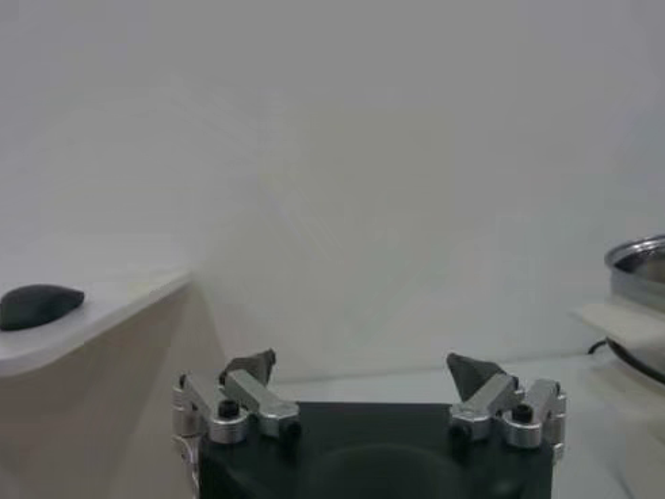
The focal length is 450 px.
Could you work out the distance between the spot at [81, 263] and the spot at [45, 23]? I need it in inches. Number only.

14.3

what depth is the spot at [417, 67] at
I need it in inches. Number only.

24.7

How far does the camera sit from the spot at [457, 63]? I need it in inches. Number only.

24.4

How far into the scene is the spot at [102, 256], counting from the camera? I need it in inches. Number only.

29.2

